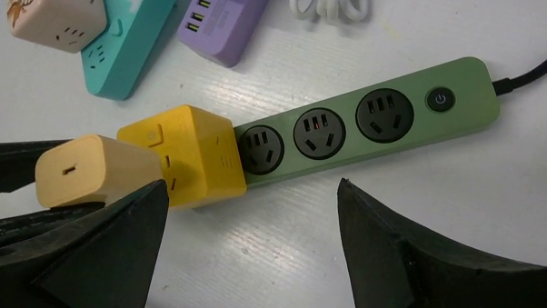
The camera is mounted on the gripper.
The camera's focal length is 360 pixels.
<question>Suppose the picture is mirrored left-to-right. Is the yellow adapter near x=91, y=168 then to the right or left of the green power strip?</question>
<answer>right</answer>
<question>Suppose someone mistakenly exchanged the positions of the green power strip and the yellow adapter. Would the yellow adapter end up on the right or left of the green power strip from this camera's view?</question>
<answer>right</answer>
<question>If the photo is revealed on screen with a downward wipe, which of the green power strip or the yellow adapter shows up first?</question>
<answer>the green power strip</answer>
